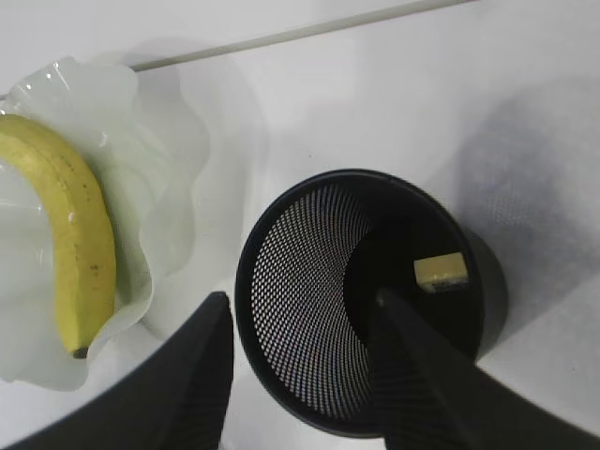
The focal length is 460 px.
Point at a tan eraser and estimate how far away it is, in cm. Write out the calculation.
Location: (438, 274)
Opposite edges: (437, 256), (444, 289)
Apparent span = √((444 - 437)² + (289 - 256)²) = 34 px
Actual span ≈ 1.5 cm
Depth = focal length · actual span / apparent span = 460 · 1.5 / 34 = 20.3 cm
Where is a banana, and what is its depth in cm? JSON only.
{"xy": [63, 182], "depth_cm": 33.0}
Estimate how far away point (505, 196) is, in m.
0.219
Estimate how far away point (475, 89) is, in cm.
23.2
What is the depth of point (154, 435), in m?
0.062
